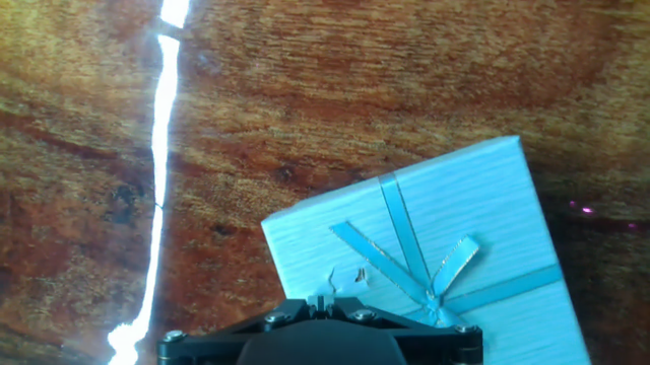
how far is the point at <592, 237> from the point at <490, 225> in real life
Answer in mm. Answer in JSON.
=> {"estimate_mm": 115}
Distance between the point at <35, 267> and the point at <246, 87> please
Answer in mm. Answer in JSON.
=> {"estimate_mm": 245}
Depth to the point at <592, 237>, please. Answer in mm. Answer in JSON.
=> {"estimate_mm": 310}
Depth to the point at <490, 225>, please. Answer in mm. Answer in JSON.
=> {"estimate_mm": 243}
